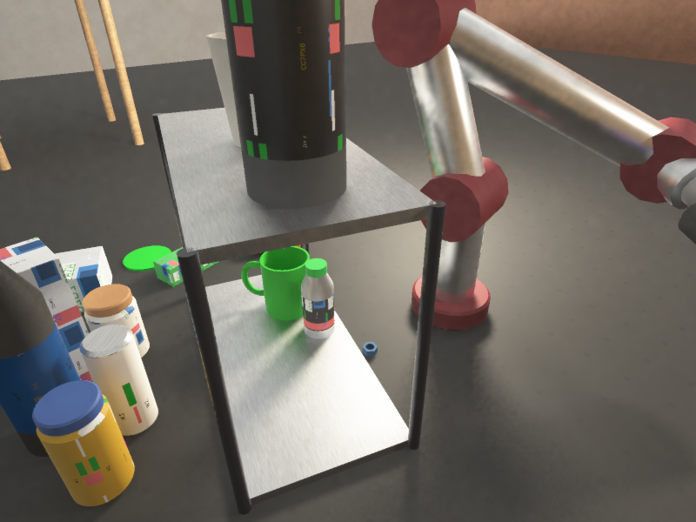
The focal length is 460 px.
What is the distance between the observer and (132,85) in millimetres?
2381

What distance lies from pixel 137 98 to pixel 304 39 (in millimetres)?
2126

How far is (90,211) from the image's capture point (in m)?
1.088

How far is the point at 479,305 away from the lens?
27.74 inches

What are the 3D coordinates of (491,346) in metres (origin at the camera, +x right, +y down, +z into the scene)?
(0.212, 0.126, 0.678)

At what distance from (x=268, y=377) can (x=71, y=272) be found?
0.386 metres

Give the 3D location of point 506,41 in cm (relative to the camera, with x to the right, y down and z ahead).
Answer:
(19.5, -27.0, 56.5)

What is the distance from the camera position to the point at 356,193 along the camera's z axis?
1.298 feet

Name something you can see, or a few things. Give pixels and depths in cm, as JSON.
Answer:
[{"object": "nut", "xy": [370, 351], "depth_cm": 65.8}, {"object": "jar", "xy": [83, 442], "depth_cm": 42.9}, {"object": "can", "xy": [120, 377], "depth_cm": 50.3}, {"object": "coaster", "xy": [144, 257], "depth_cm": 89.7}]

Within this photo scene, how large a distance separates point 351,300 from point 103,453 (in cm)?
42.8

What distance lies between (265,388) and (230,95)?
1.176 feet

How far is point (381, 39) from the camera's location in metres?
0.572

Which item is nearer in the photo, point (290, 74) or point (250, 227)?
point (290, 74)

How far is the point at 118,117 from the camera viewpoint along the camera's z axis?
1.827 metres

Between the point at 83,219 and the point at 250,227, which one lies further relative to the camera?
the point at 83,219

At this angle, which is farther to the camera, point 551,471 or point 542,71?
point 542,71

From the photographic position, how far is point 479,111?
6.062 ft

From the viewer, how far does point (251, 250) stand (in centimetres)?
33.2
